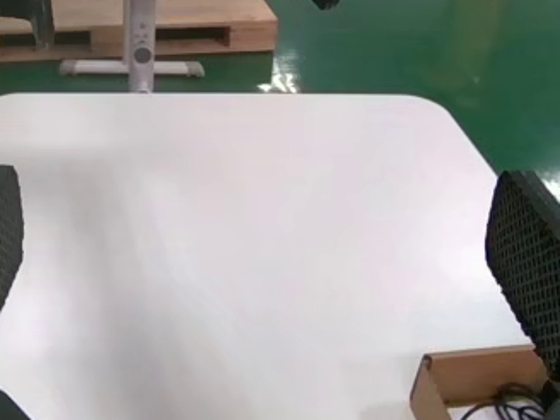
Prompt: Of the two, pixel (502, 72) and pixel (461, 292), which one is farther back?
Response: pixel (502, 72)

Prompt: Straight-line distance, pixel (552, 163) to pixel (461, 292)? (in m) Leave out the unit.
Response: 1.72

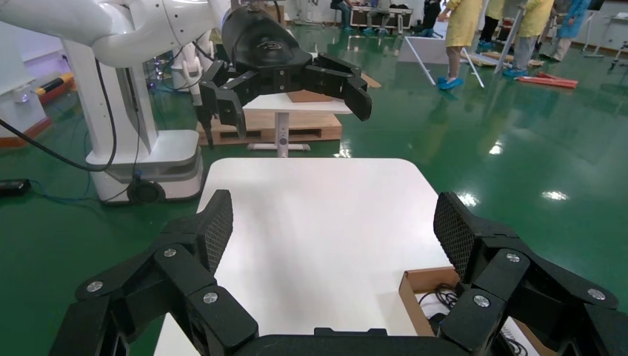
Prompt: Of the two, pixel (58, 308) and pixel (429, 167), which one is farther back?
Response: pixel (429, 167)

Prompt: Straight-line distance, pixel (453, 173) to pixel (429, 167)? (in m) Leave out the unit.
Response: 0.17

